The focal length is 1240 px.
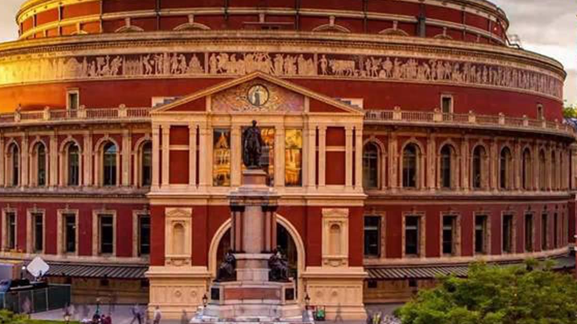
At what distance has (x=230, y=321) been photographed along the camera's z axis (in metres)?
57.7

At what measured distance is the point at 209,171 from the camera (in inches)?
2905

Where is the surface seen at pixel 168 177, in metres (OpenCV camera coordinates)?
(-7.14, 0.93, 73.75)

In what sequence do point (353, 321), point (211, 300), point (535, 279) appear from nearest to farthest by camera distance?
point (535, 279)
point (211, 300)
point (353, 321)

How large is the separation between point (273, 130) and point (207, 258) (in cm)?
862

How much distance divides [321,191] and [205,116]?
325 inches

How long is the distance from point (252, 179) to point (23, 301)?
62.1 feet

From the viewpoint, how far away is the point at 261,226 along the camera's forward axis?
204 ft

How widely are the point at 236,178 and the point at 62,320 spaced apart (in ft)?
43.5

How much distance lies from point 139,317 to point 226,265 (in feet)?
38.1

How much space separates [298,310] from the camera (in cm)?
6176

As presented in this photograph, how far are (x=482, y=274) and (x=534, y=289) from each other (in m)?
2.32

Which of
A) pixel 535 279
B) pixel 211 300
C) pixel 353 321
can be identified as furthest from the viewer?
pixel 353 321

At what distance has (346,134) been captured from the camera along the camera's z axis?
7417 cm

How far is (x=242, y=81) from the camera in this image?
73.3m

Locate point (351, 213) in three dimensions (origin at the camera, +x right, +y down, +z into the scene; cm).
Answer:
(375, 310, 7434)

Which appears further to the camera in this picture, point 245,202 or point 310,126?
point 310,126

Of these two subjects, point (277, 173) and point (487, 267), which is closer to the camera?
point (487, 267)

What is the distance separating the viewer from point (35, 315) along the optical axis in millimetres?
74055

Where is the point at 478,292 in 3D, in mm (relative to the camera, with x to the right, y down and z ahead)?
(7078, 4846, 46203)

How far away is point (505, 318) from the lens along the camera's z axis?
4423 cm

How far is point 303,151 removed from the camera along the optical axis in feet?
243

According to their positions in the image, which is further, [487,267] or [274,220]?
[274,220]
